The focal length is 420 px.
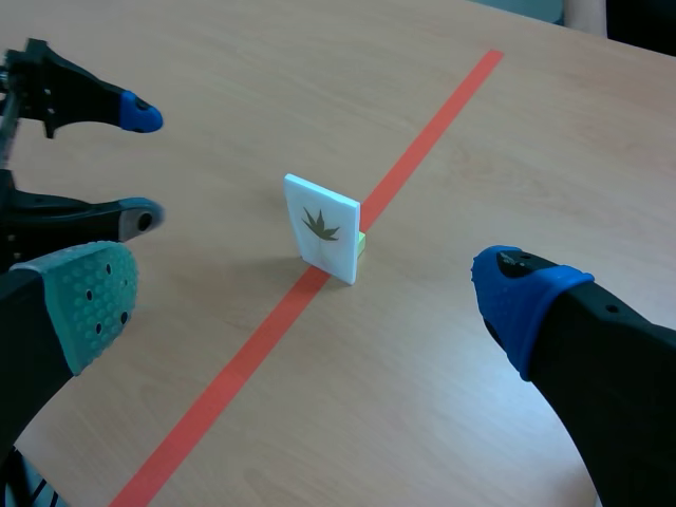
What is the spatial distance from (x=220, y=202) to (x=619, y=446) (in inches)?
14.62

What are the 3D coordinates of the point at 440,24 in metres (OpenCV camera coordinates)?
(0.127, -0.299, 0.539)

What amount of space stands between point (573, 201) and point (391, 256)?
7.17 inches

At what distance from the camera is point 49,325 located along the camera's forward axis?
8.3cm

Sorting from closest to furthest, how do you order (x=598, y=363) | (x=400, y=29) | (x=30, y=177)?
(x=598, y=363) → (x=30, y=177) → (x=400, y=29)

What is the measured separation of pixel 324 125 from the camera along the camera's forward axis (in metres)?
0.445

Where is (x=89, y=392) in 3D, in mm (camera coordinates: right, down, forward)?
(-189, 104, 301)

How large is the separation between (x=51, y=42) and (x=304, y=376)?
0.581 metres

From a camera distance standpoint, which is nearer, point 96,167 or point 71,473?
point 71,473

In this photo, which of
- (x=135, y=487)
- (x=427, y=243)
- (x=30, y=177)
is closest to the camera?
(x=135, y=487)

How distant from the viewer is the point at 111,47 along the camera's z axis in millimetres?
541

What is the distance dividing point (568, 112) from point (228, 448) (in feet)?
1.514

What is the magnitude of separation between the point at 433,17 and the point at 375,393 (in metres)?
0.496

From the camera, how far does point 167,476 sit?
271 millimetres

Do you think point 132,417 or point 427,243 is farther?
point 427,243

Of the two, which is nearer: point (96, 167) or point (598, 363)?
point (598, 363)

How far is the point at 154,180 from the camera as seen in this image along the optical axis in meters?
0.411

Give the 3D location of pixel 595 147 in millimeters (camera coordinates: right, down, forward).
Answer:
(256, -106, 417)

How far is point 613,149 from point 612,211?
0.271 ft

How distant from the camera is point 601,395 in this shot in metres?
0.074

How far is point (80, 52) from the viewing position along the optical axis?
0.536 meters

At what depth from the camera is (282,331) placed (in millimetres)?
323

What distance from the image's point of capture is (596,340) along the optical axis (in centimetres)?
7.5
